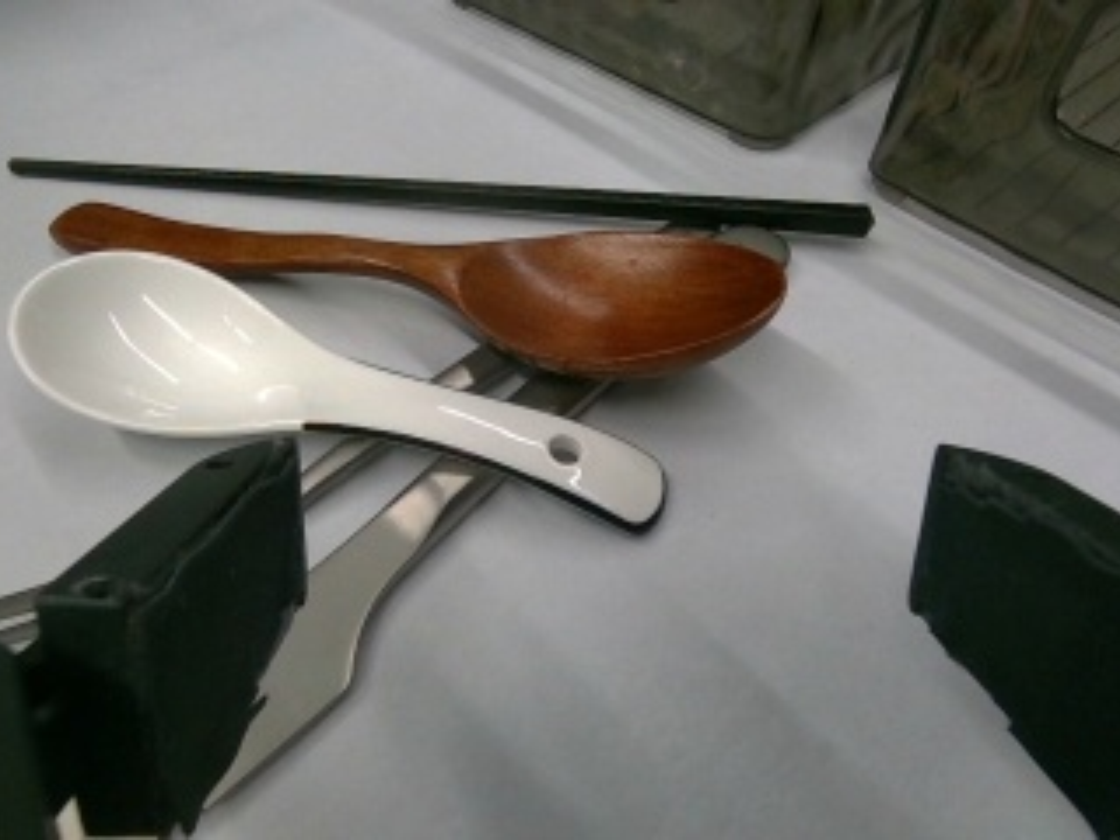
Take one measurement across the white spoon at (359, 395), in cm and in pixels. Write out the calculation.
Real size ≈ 13.2 cm
Endpoints: (16, 310), (658, 470)
Size in the image = sqrt((658 - 16)^2 + (470 - 310)^2) = 662 px
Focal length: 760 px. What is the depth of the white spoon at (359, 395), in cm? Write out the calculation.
Depth = focal length * real size / size in the image = 760 * 13.2 / 662 = 15.2 cm
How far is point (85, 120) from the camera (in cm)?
24.2
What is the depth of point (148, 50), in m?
0.269
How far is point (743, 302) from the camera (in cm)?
14.2
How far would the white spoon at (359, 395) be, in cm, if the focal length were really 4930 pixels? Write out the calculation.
Depth = focal length * real size / size in the image = 4930 * 13.2 / 662 = 98.3 cm
